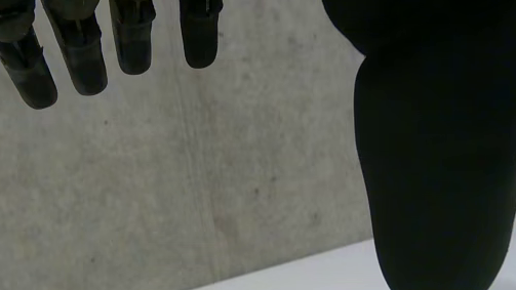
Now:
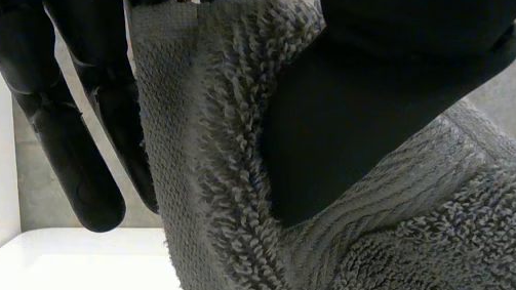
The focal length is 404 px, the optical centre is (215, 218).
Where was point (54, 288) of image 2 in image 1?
out of view
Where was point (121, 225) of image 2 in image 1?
out of view
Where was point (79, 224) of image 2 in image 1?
out of view
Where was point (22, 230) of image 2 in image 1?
out of view
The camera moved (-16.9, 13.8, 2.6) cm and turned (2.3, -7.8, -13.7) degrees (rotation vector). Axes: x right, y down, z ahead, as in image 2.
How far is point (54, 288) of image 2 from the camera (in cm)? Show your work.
Same point in image 1: out of view, so can't triangulate
Estimated depth ≈ 44.3 cm
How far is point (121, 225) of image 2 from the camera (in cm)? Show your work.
Same point in image 1: out of view, so can't triangulate
Estimated depth ≈ 66.6 cm
